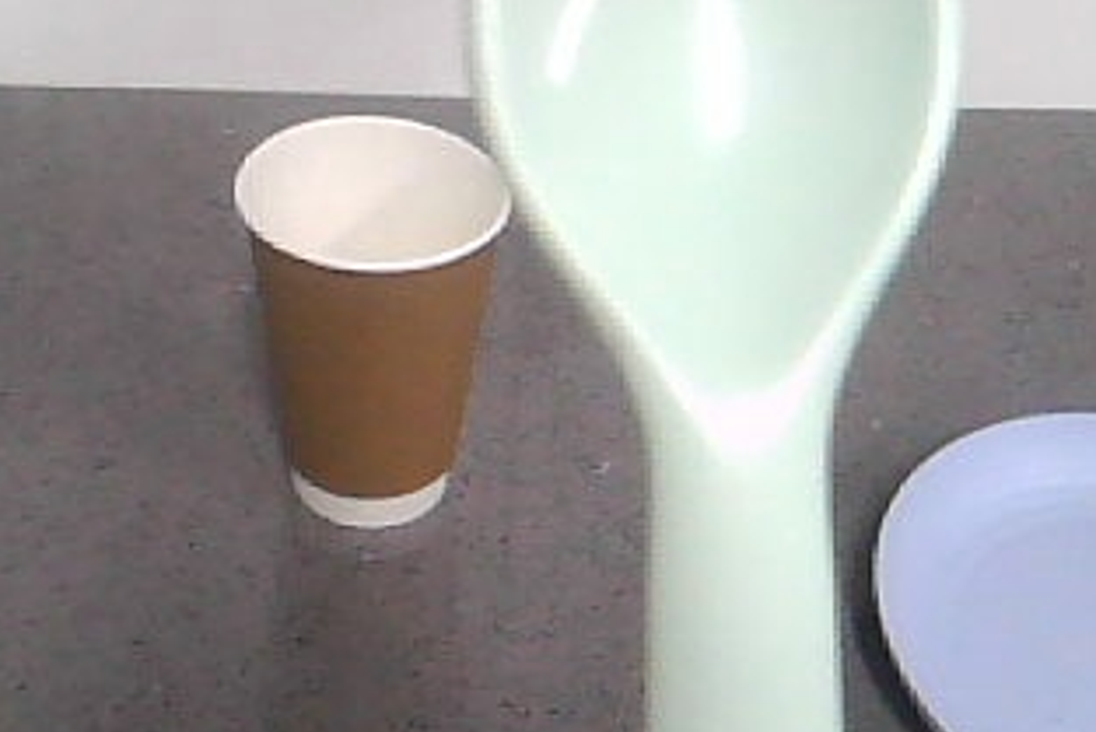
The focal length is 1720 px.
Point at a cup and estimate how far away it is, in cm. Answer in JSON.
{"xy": [376, 215], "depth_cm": 60.7}
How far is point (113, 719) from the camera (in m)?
0.558
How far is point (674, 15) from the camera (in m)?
0.140
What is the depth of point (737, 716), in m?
0.099
